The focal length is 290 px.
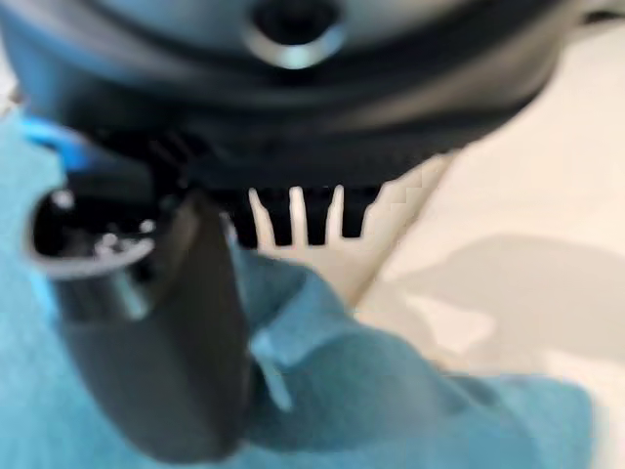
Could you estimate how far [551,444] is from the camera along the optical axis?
0.137 metres

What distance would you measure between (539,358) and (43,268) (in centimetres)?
24.0

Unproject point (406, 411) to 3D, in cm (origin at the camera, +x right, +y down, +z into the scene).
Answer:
(4.1, 7.2, 12.7)

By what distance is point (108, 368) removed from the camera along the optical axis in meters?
0.059

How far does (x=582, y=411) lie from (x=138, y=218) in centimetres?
21.7

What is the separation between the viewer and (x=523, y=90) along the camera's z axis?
0.053m

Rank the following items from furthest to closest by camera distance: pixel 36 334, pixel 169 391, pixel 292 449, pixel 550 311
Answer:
pixel 550 311
pixel 36 334
pixel 292 449
pixel 169 391

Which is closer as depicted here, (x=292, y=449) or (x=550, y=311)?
(x=292, y=449)

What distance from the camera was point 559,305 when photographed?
0.635 feet

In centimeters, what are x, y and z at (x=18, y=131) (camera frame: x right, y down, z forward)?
(-20.7, -8.0, 20.5)

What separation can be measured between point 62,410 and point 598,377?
0.267 m

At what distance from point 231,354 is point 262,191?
1.83 inches

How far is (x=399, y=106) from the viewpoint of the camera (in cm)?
5.0

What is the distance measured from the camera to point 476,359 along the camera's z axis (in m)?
0.213

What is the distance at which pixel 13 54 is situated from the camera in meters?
0.041

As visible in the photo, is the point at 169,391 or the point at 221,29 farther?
the point at 169,391

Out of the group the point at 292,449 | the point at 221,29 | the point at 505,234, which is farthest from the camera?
the point at 505,234

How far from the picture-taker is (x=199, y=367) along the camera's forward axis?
0.227 feet

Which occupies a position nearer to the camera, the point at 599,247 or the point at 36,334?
the point at 36,334

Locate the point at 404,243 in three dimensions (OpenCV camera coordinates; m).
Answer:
(0.109, -0.001, 0.346)

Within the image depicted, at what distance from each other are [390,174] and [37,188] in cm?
22.8

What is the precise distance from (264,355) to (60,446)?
0.096 metres

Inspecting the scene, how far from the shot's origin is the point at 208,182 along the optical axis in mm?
68
